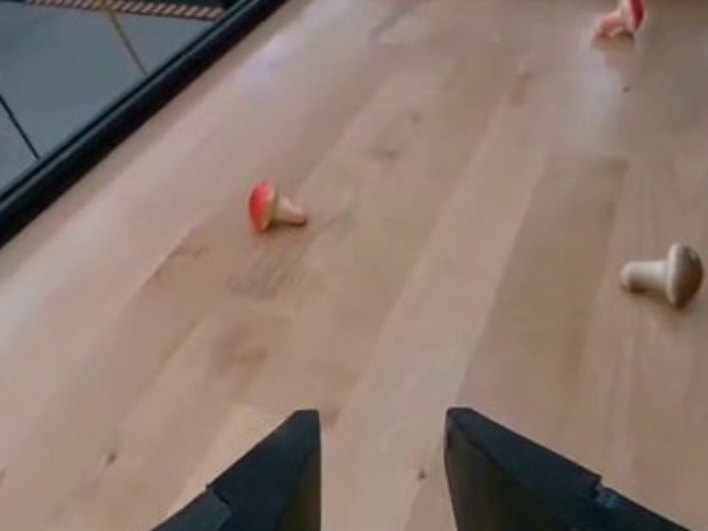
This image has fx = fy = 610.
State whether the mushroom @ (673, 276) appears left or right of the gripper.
Right.
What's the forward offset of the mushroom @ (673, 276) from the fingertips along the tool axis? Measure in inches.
7.4 inches.
